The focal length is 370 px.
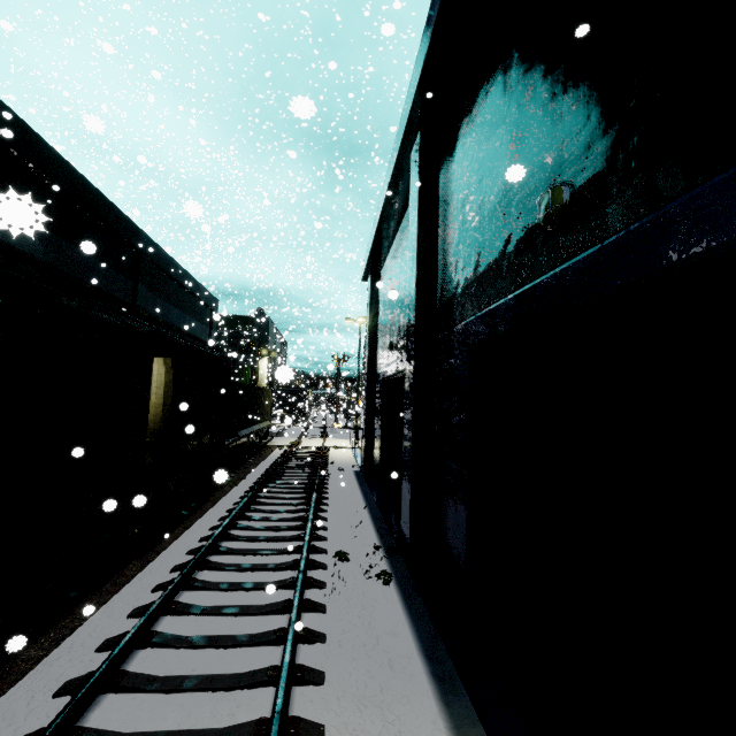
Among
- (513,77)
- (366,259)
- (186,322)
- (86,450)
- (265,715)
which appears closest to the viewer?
(265,715)

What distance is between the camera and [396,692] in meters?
4.51

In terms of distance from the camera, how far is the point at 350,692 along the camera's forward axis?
438 centimetres

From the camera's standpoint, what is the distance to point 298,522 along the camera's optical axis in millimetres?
10312

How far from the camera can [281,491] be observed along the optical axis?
1345 cm

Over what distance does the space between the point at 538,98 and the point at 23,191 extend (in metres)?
13.8

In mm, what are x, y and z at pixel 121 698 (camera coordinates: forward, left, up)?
(4121, 2762, -3703)

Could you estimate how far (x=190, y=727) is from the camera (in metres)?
3.81

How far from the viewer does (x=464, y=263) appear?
677cm

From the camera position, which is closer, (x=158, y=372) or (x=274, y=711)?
(x=274, y=711)

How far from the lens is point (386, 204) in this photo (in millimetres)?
12102

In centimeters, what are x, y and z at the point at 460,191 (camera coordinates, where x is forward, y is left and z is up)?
(715, -180, 343)

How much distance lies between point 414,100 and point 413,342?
5.19 m

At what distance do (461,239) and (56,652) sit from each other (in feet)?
29.2

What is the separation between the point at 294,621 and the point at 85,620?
341 cm

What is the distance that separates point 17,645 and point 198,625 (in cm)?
229

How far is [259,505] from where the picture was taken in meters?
11.8

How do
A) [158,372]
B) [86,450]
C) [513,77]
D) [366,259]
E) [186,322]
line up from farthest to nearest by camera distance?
[186,322] > [366,259] > [158,372] > [86,450] > [513,77]

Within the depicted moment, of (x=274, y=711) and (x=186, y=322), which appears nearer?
(x=274, y=711)

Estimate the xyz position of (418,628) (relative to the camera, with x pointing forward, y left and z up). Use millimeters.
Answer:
(5840, -794, -4134)

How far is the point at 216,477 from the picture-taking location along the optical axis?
6.99 ft

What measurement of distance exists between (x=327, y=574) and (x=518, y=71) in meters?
8.92

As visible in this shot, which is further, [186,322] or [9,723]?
[186,322]
